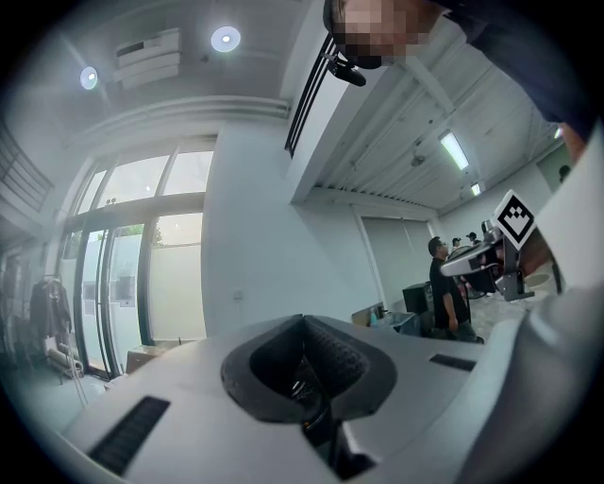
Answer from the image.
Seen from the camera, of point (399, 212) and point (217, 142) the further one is point (399, 212).
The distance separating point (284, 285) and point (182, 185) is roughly 244 cm.
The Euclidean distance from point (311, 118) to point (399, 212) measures 314 cm.
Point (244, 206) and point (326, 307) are 171 cm apart.
